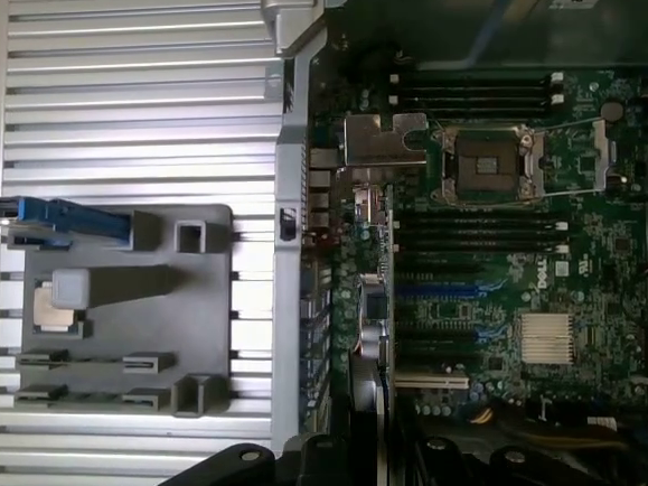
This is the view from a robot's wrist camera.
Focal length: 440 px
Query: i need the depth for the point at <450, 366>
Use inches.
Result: 15.7 inches
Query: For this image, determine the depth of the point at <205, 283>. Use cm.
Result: 44.6 centimetres
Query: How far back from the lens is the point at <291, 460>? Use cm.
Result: 9.5 centimetres
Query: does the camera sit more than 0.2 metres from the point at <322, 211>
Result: yes
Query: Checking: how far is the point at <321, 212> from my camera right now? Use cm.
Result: 40.5 centimetres
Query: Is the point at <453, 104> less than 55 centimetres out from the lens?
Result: yes
